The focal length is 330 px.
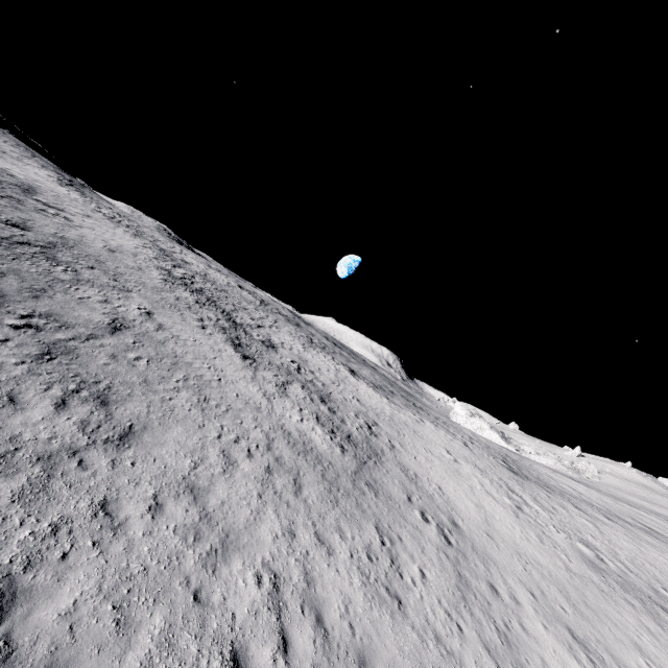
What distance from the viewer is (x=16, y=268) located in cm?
1469

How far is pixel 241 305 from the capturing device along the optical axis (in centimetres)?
4097

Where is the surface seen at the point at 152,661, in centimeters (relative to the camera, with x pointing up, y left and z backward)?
(-542, 300, -554)

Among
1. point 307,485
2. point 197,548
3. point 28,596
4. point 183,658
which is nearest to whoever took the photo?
point 28,596

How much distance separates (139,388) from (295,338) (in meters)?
29.4

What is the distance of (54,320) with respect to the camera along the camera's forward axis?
12758mm

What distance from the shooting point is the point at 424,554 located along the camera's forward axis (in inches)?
477

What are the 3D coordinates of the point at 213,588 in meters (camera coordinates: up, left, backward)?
(-5.42, 2.57, -7.12)

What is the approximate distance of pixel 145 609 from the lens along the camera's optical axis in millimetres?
6117

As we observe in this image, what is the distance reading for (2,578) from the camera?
5414 mm

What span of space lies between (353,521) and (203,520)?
5.49 m

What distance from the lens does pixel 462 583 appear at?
11695 millimetres

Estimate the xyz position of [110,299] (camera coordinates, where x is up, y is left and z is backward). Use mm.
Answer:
(1852, 11856, -17688)

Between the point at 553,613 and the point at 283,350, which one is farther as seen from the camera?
the point at 283,350

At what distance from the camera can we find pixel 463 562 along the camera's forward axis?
1298 centimetres

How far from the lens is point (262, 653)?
21.3ft

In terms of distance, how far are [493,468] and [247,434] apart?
23.9 m

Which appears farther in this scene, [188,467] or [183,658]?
[188,467]

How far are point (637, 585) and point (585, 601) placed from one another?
715 cm

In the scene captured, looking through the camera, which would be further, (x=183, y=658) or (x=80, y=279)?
(x=80, y=279)

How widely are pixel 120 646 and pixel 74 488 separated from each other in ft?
11.1

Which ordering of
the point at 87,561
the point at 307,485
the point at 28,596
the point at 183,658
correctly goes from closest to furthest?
the point at 28,596
the point at 183,658
the point at 87,561
the point at 307,485

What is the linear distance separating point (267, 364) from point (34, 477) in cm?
1590
